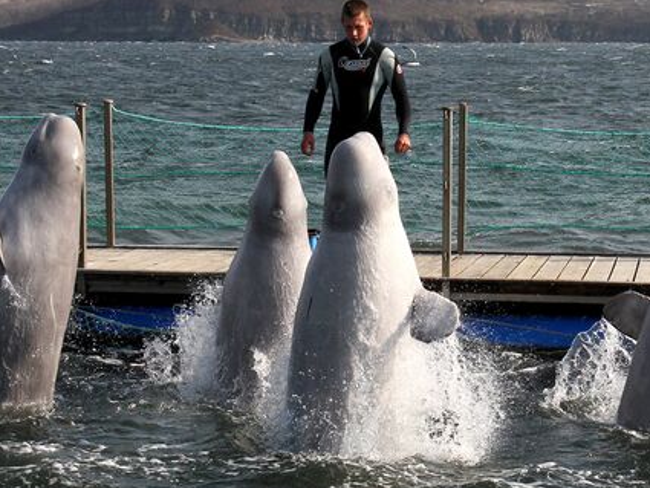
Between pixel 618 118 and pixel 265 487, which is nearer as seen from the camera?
pixel 265 487

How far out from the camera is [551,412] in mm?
10970

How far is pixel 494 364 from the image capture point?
1241 cm

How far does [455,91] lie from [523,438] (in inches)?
2127

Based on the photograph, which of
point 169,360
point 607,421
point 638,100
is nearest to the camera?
point 607,421

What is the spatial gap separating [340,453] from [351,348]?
60cm

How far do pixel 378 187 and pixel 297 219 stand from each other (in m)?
1.86

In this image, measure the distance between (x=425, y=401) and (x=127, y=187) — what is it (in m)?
16.2

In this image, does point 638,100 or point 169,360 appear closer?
point 169,360

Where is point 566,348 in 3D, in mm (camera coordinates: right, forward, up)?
(1906, 12793, -820)

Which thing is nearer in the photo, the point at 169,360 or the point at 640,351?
the point at 640,351

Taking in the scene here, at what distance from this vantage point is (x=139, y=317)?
13.5 meters

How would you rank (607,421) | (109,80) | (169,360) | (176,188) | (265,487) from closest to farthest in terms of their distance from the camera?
(265,487), (607,421), (169,360), (176,188), (109,80)

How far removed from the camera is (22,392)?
34.6 feet

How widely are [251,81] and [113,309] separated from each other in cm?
5874

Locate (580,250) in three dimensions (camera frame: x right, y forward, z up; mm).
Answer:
(3034, 19270, -73)

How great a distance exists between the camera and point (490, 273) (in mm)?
13216

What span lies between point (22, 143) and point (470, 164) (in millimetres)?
8439

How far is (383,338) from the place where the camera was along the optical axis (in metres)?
9.04

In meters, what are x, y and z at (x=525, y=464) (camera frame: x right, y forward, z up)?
(1.18, 9.56, -1.30)

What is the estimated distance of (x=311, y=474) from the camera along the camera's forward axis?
8.95 meters

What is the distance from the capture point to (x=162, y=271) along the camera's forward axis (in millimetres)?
13278

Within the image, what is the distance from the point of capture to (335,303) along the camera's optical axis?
896cm
